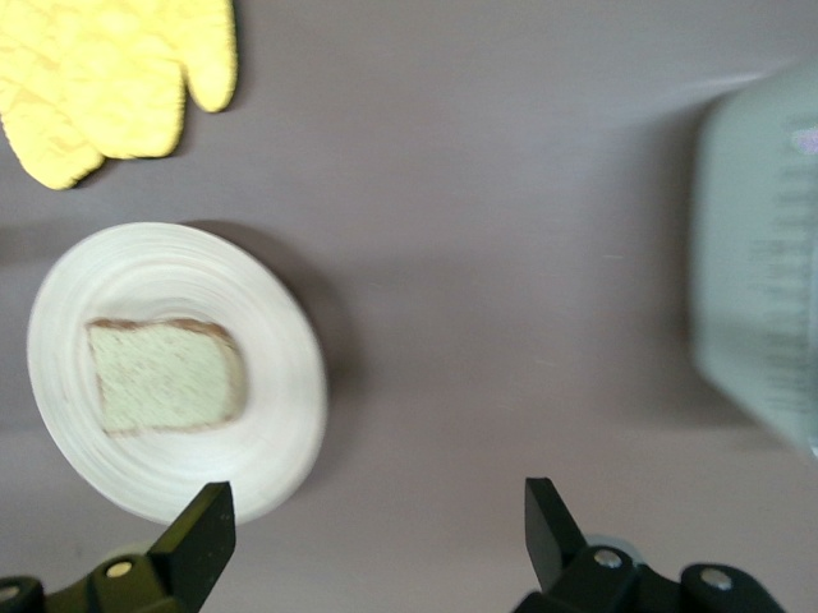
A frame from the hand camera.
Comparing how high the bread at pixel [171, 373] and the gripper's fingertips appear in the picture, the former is higher.
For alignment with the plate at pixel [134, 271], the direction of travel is left.
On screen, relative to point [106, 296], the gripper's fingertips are lower.
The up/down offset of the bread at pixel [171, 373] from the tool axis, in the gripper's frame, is 36 millimeters down.
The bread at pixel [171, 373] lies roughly 366 millimeters from the fingertips.
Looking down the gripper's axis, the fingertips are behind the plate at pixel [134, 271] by 294 millimeters.
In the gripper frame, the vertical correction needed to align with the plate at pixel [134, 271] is 60 millimeters up.
